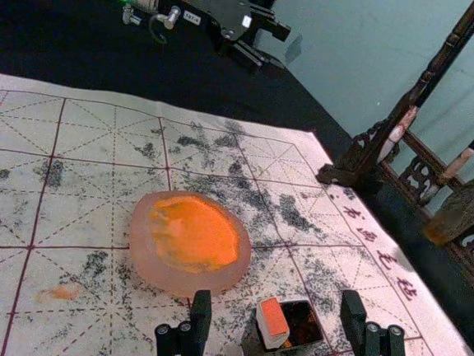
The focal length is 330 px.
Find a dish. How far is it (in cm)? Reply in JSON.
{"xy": [152, 267], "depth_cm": 21.9}
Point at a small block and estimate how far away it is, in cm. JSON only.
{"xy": [271, 322], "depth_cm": 15.2}
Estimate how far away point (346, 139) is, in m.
0.58
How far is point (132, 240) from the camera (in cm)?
23.1
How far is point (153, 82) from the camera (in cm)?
45.7
